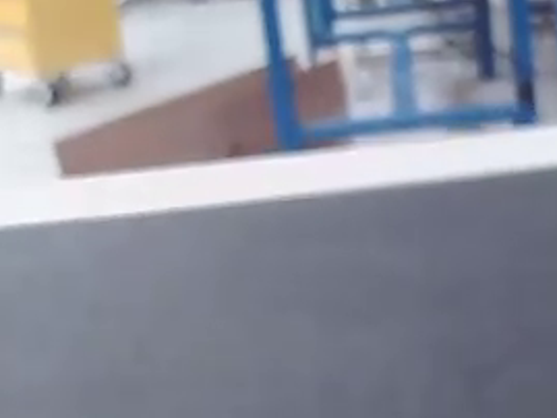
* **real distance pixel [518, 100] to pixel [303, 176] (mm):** 2674
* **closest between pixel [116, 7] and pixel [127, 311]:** pixel [127, 311]
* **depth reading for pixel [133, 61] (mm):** 5717
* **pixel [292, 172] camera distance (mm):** 1102
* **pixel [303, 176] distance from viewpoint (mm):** 1088
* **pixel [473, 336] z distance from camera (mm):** 708
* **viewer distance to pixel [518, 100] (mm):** 3634
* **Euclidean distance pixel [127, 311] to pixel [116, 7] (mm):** 4625
